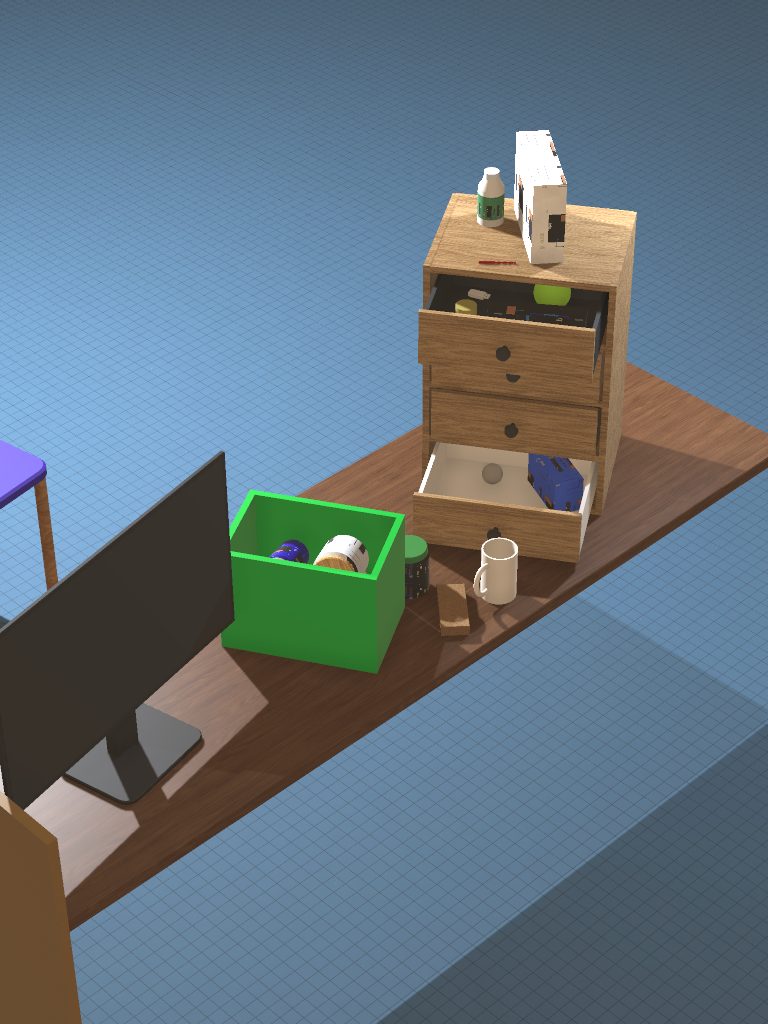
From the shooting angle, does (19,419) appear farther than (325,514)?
Yes

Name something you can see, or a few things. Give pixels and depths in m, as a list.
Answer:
- box (556, 482): 4.403 m
- bottle (490, 199): 4.290 m

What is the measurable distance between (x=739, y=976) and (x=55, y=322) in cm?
289.2

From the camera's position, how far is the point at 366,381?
19.764 feet

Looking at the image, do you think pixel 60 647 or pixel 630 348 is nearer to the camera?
pixel 60 647

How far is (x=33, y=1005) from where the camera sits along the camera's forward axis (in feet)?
12.54

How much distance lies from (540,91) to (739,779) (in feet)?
10.74

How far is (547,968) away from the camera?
14.342 feet

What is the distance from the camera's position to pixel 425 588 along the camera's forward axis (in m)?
4.26

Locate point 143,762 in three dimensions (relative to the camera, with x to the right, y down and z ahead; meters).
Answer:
(-0.419, 0.437, 3.893)

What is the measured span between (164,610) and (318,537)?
0.44 meters

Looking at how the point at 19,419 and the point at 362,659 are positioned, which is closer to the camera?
the point at 362,659

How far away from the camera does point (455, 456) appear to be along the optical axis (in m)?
4.60

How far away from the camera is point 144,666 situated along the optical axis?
12.644ft

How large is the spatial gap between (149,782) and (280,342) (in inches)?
98.92

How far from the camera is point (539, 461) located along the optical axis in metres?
4.46

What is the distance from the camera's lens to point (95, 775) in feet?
12.69

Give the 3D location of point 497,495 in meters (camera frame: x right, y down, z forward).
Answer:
(0.229, -0.033, 4.498)
